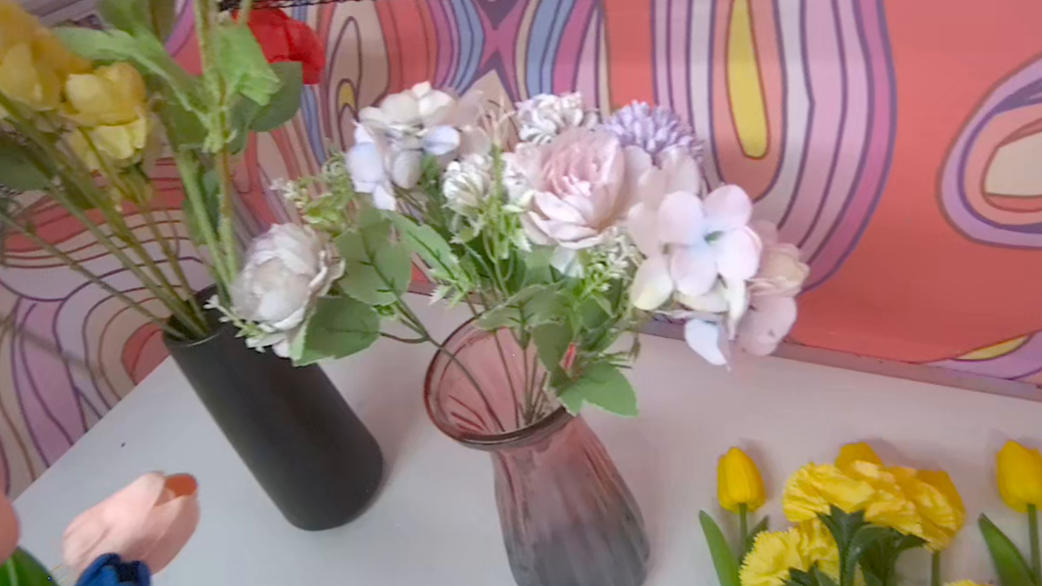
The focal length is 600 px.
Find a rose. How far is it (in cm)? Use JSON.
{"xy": [290, 273], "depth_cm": 30.4}
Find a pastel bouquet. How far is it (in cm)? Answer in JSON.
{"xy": [552, 210], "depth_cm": 24.9}
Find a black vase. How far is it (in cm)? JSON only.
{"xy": [302, 441], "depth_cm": 49.7}
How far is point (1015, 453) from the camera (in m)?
0.43
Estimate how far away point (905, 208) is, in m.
0.48
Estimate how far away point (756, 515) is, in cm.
46.6
